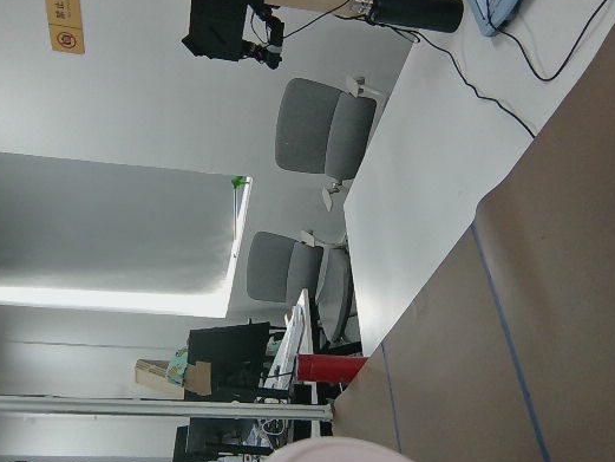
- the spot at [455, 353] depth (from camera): 83 cm
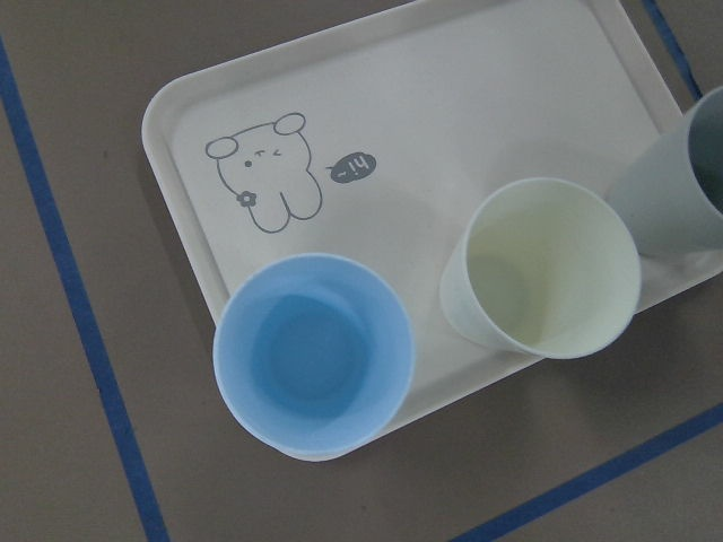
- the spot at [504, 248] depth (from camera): 29 cm
